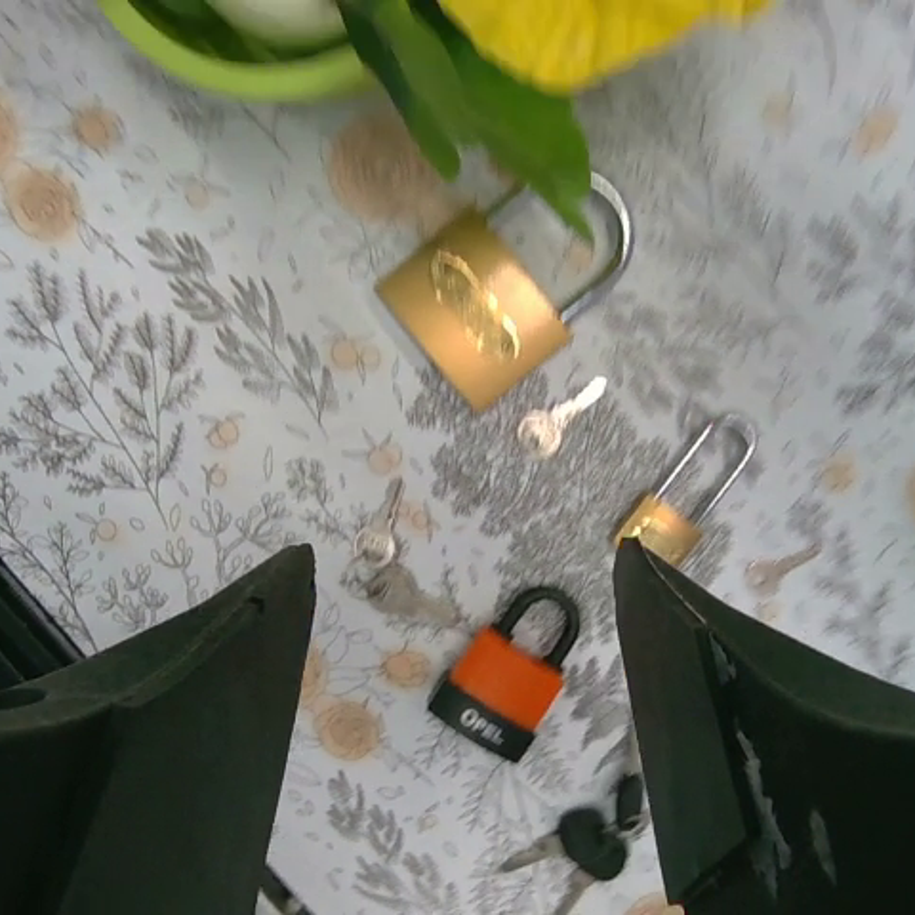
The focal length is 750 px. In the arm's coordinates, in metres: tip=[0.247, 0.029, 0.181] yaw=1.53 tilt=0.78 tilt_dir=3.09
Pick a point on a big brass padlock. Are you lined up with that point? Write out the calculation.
Big brass padlock: pixel (464, 296)
Going straight down, the gripper lands at: (467, 471)
Gap right in the image ≈ -0.001 m
Gap up in the image ≈ 0.071 m
Image right, in the arm's axes = (cos(yaw), sin(yaw)) = (cos(1.53), sin(1.53)) = (0.041, 0.999)
Image up, in the arm's axes = (-sin(yaw), cos(yaw)) = (-0.999, 0.041)
Move = gap right · image right + gap up · image up = -0.001 · (0.041, 0.999) + 0.071 · (-0.999, 0.041) = (-0.071, 0.002) m
Target = tip + move = (0.247, 0.029) + (-0.071, 0.002) = (0.176, 0.031) m
Length of the move = √((-0.071)² + 0.002²) = 0.071 m
Lined up (within 0.02 m)? 0.071 ≥ 0.02, so no
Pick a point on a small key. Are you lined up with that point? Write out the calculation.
Small key: pixel (376, 544)
Going straight down, the gripper lands at: (467, 471)
Gap right in the image ≈ -0.039 m
Gap up in the image ≈ -0.032 m
Image right, in the arm's axes = (cos(yaw), sin(yaw)) = (cos(1.53), sin(1.53)) = (0.041, 0.999)
Image up, in the arm's axes = (-sin(yaw), cos(yaw)) = (-0.999, 0.041)
Move = gap right · image right + gap up · image up = -0.039 · (0.041, 0.999) + (-0.032) · (-0.999, 0.041) = (0.030, -0.040) m
Target = tip + move = (0.247, 0.029) + (0.030, -0.040) = (0.277, -0.011) m
Length of the move = √(0.030² + (-0.040)²) = 0.050 m
Lined up (within 0.02 m)? 0.050 ≥ 0.02, so no
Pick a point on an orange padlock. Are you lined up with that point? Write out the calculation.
Orange padlock: pixel (494, 696)
Going straight down, the gripper lands at: (467, 471)
Gap right in the image ≈ 0.012 m
Gap up in the image ≈ -0.092 m
Image right, in the arm's axes = (cos(yaw), sin(yaw)) = (cos(1.53), sin(1.53)) = (0.041, 0.999)
Image up, in the arm's axes = (-sin(yaw), cos(yaw)) = (-0.999, 0.041)
Move = gap right · image right + gap up · image up = 0.012 · (0.041, 0.999) + (-0.092) · (-0.999, 0.041) = (0.092, 0.008) m
Target = tip + move = (0.247, 0.029) + (0.092, 0.008) = (0.339, 0.037) m
Length of the move = √(0.092² + 0.008²) = 0.092 m
Lined up (within 0.02 m)? 0.092 ≥ 0.02, so no
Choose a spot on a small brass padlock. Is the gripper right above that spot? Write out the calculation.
Small brass padlock: pixel (668, 532)
Going straight down, the gripper lands at: (467, 471)
Gap right in the image ≈ 0.084 m
Gap up in the image ≈ -0.025 m
Image right, in the arm's axes = (cos(yaw), sin(yaw)) = (cos(1.53), sin(1.53)) = (0.041, 0.999)
Image up, in the arm's axes = (-sin(yaw), cos(yaw)) = (-0.999, 0.041)
Move = gap right · image right + gap up · image up = 0.084 · (0.041, 0.999) + (-0.025) · (-0.999, 0.041) = (0.028, 0.083) m
Target = tip + move = (0.247, 0.029) + (0.028, 0.083) = (0.275, 0.112) m
Length of the move = √(0.028² + 0.083²) = 0.088 m
Lined up (within 0.02 m)? 0.088 ≥ 0.02, so no
